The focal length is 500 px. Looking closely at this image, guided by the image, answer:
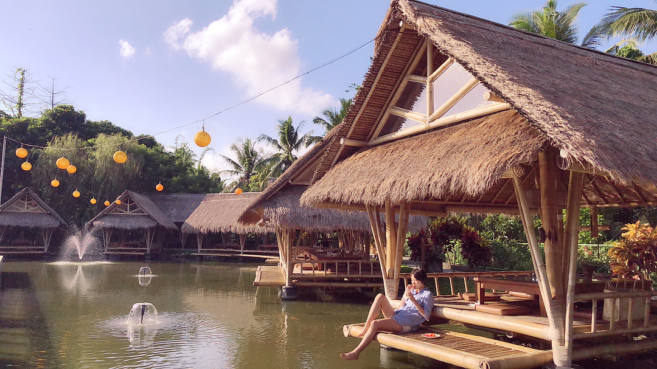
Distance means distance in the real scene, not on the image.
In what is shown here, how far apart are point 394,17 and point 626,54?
42.2ft

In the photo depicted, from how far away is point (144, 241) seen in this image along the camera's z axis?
2602cm

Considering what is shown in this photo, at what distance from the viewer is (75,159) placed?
2708cm

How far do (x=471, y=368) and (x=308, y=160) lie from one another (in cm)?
781

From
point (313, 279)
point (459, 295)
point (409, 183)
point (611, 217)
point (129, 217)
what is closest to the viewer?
point (409, 183)

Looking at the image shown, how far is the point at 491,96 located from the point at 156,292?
33.2ft

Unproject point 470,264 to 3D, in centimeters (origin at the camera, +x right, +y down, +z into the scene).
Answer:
(429, 241, 1516)

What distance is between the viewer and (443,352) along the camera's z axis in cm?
484

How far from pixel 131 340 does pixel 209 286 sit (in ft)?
22.2

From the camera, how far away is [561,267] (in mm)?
4883

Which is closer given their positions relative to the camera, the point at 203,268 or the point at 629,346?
the point at 629,346

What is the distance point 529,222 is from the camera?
4785 millimetres

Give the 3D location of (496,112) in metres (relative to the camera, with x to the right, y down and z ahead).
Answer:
(1.90, -0.81, 5.67)

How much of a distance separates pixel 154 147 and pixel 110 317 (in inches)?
973

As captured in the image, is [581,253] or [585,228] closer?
[585,228]

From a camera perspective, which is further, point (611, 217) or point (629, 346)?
point (611, 217)

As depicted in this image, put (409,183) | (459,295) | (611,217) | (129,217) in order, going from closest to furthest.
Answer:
(409,183) → (459,295) → (611,217) → (129,217)

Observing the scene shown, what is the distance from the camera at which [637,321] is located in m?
5.27

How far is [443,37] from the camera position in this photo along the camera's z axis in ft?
18.5

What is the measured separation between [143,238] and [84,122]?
444 inches

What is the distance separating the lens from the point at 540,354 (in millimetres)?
4625

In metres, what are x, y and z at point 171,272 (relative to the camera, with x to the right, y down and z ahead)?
(-5.53, 3.12, 17.75)

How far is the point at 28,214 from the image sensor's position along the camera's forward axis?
23297mm
